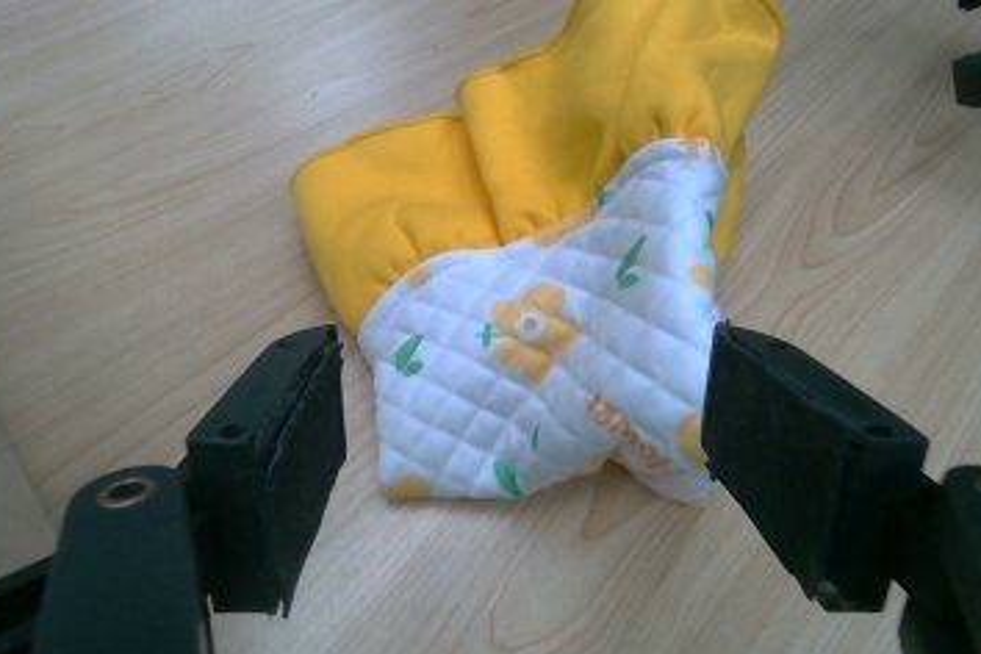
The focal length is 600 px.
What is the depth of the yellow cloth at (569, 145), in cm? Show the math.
True span ≈ 15.7 cm
Edges: (298, 197), (750, 111)
Apparent span = √((750 − 298)² + (197 − 111)²) = 460 px
Depth = focal length × true span / apparent span = 600 × 15.7 / 460 = 20.5 cm
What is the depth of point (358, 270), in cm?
20.7
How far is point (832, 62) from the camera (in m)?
0.334
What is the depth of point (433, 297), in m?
0.196
